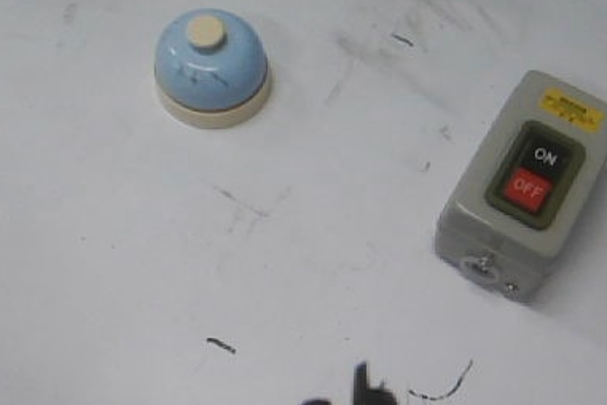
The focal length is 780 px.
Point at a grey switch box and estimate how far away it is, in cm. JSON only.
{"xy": [516, 204], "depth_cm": 35.7}
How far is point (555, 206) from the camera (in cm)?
35.8
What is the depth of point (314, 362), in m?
0.374
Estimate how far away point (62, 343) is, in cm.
36.6
